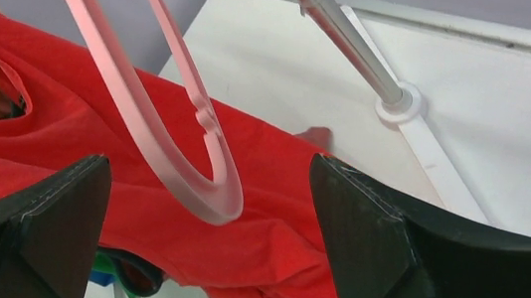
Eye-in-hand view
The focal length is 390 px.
Input: Along the approach vector, what's the offset from the TCP to the cloth at (261, 263)? I need it in m. Reply in plain English.
Output: 0.052 metres ahead.
Input: how far sideways is the cloth at (261, 263) from the tool tip
I need it in m. Reply in plain English.
Output: Roughly 0.052 metres right for the cloth at (261, 263).
